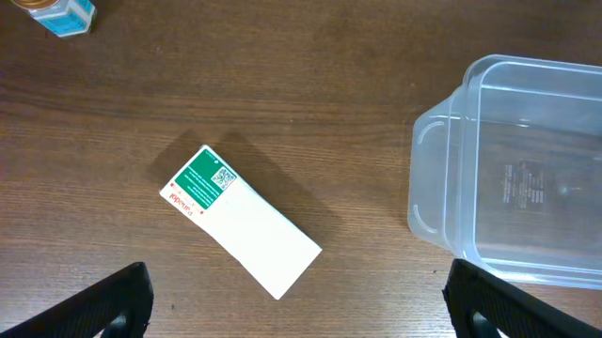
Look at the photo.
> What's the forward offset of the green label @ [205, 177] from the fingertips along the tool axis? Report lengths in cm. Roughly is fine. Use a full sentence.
In the pointing direction, the distance still to close between the jaws and the green label @ [205, 177] is 13 cm.
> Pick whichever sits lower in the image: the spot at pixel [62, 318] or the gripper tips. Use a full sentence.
The spot at pixel [62, 318] is lower in the image.
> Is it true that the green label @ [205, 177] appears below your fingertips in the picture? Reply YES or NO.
NO.
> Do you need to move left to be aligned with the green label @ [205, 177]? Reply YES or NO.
YES
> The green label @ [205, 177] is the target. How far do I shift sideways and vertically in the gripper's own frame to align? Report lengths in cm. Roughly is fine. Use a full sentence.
Aligning the claw with the green label @ [205, 177] in the gripper's own frame takes 7 cm to the left and 3 cm down.
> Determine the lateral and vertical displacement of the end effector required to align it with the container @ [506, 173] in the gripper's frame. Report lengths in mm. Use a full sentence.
The alignment correction needed for the container @ [506, 173] in gripper coordinates is 189 mm to the right and 54 mm down.
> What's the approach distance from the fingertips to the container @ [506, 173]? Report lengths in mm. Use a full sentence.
Depth-wise, along the approach, the container @ [506, 173] lies in front of the fingers by 179 mm.
